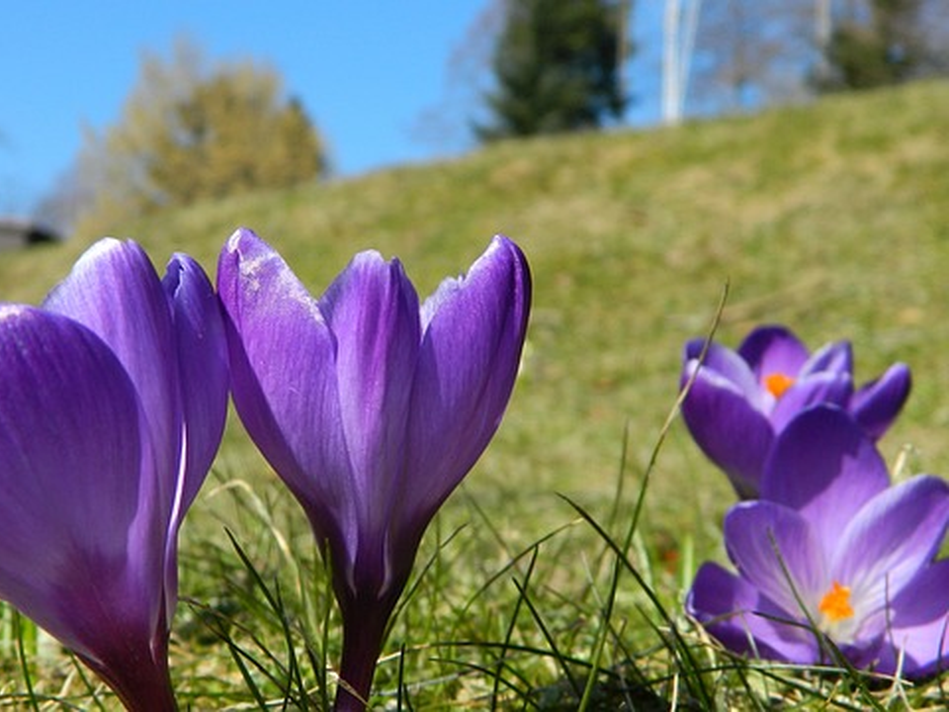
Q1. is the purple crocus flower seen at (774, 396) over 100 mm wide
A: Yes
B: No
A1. B: No

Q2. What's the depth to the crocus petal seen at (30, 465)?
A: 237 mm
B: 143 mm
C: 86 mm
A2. A: 237 mm

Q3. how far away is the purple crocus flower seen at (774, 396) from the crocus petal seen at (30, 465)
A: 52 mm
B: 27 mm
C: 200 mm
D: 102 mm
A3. C: 200 mm

